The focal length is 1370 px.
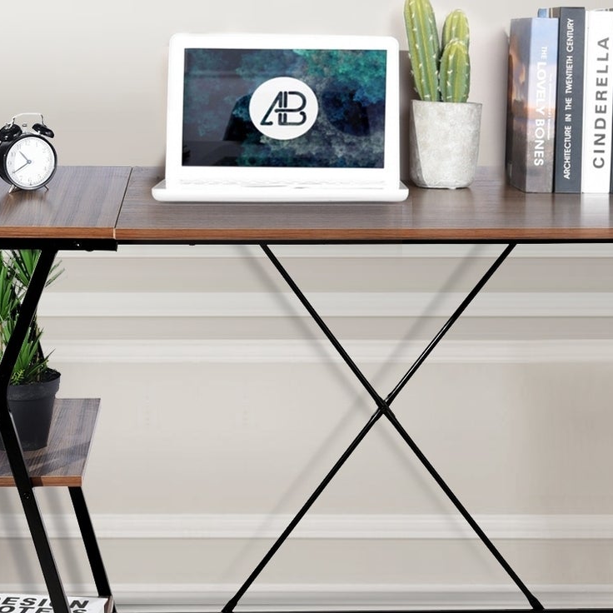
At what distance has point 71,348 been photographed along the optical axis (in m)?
2.55

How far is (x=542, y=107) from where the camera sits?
6.79ft

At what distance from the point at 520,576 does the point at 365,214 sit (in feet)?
3.25

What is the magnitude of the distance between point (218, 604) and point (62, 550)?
1.03 ft

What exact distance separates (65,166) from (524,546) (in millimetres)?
1121

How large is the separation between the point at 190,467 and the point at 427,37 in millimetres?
975

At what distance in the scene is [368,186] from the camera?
204 centimetres

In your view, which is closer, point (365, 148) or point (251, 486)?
point (365, 148)

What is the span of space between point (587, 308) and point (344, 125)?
2.40 ft

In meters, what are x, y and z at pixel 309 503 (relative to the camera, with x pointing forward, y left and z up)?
(2.39, -0.01, -0.34)

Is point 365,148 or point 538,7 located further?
point 538,7

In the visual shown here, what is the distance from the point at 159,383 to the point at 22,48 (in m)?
0.66

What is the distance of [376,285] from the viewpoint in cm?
253

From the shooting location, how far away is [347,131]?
2044 mm

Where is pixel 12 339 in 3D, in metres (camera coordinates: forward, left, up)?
(2.06, 0.44, -0.05)

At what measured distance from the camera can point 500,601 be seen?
2.64 metres

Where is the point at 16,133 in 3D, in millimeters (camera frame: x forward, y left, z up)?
(2079, 442, 263)

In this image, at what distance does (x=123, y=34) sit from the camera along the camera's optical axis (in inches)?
96.0

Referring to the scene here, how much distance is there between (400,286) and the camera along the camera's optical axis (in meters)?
2.53

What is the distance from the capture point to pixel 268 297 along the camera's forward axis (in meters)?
2.53
